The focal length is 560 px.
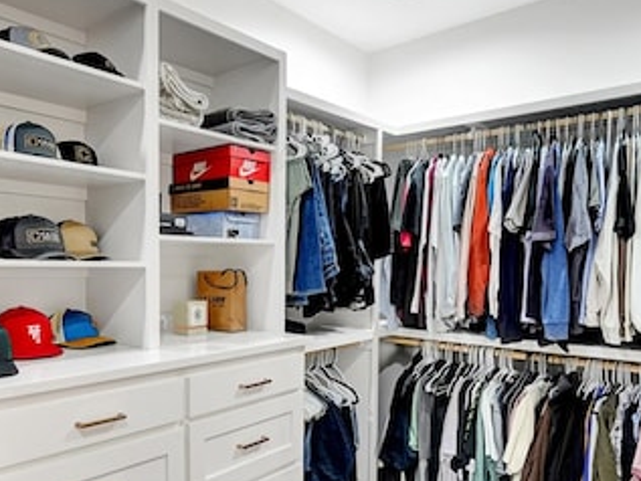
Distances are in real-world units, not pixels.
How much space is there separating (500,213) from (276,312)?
105 cm

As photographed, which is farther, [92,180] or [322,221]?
[322,221]

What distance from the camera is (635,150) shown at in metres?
2.37

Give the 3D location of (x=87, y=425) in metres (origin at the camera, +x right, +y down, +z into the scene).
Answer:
(-0.59, 0.47, 1.32)

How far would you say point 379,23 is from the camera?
3111mm

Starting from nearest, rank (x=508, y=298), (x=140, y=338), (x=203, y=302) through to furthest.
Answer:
(x=140, y=338)
(x=203, y=302)
(x=508, y=298)

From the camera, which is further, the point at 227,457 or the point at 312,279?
the point at 312,279

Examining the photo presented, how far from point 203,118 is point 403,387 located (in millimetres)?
1600

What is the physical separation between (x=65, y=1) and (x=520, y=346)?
2212 millimetres

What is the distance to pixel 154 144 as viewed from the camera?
175 cm

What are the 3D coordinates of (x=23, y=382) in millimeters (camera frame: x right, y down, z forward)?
(-698, 333, 1209)

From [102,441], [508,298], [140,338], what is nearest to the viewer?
[102,441]

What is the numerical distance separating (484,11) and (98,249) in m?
2.30

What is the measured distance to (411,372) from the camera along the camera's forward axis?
2.82 meters

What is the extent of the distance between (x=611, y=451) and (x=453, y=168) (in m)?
1.33

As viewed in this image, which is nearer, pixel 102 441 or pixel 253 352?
pixel 102 441

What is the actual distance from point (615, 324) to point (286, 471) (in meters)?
1.37

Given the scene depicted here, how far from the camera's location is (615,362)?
245 centimetres

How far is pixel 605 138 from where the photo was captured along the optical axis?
2630mm

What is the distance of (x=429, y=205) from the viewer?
2759 mm

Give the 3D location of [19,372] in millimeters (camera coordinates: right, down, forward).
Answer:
(-774, 339, 1324)

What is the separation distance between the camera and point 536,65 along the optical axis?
3010 mm

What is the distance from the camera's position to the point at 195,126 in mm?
1973
